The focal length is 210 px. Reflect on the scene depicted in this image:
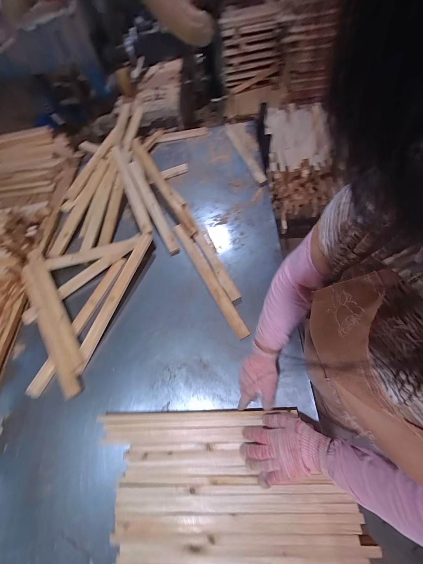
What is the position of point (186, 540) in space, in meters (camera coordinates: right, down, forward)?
(-0.049, 0.499, 0.410)

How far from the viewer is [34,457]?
1.725ft

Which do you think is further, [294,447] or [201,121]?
[201,121]

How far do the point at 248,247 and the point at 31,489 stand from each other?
0.847 m

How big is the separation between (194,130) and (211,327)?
0.943 m

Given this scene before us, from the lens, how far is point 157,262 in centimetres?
75.3

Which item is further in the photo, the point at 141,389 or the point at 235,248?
the point at 235,248

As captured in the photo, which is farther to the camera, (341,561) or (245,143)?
(245,143)

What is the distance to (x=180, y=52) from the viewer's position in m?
1.276

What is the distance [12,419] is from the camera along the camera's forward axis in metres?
0.558

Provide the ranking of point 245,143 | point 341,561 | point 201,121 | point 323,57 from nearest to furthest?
point 341,561
point 245,143
point 323,57
point 201,121

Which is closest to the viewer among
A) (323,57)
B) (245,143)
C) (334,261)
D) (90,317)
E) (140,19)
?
(334,261)

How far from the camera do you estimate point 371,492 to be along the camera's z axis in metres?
0.322

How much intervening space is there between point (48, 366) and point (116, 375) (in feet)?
0.618

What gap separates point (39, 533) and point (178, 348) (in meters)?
0.464

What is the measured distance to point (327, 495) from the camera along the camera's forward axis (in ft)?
1.354

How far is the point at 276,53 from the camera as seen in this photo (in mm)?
1776

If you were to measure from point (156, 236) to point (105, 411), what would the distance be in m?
0.557

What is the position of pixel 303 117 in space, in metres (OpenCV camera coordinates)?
(0.453, -0.813, 1.051)

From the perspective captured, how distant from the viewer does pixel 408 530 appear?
277 mm

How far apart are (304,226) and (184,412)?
116.6 cm

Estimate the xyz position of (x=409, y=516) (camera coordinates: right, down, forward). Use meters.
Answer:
(0.265, 0.315, 0.284)

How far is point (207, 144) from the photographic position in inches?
38.86
